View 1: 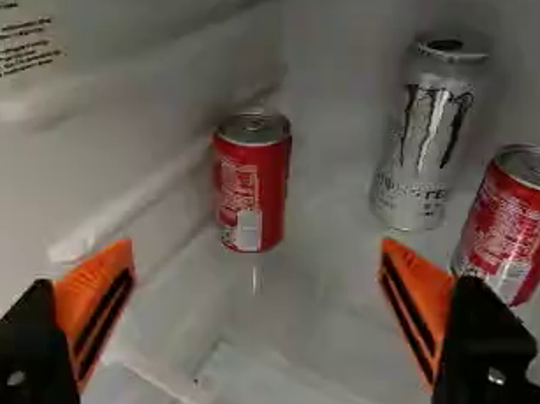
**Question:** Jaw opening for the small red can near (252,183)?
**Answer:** 2.0 in

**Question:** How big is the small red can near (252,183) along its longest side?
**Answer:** 4.3 in

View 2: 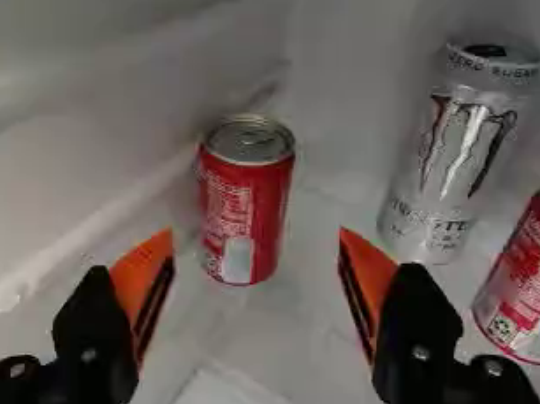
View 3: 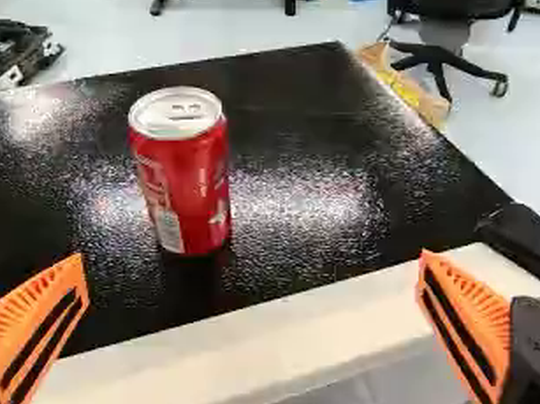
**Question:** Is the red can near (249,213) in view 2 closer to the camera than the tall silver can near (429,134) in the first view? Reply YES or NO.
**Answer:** YES

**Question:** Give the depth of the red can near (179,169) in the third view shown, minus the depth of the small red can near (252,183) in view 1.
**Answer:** -2.0 in

